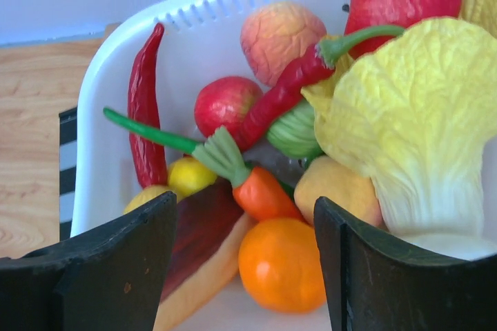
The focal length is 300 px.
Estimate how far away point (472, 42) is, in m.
0.145
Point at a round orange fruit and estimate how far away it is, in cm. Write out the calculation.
Location: (280, 272)
Opposite edges: (273, 219), (287, 311)
Span in pixels = sqrt((287 - 273)^2 + (311 - 219)^2) = 93 px
Real span ≈ 6.9 cm
Depth = focal length * real span / span in pixels = 300 * 6.9 / 93 = 22.3 cm
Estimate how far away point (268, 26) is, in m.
0.215
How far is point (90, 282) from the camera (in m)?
0.073
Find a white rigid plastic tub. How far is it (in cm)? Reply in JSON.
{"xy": [199, 54], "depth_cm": 29.0}
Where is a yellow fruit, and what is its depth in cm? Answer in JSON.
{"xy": [191, 176], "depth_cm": 29.9}
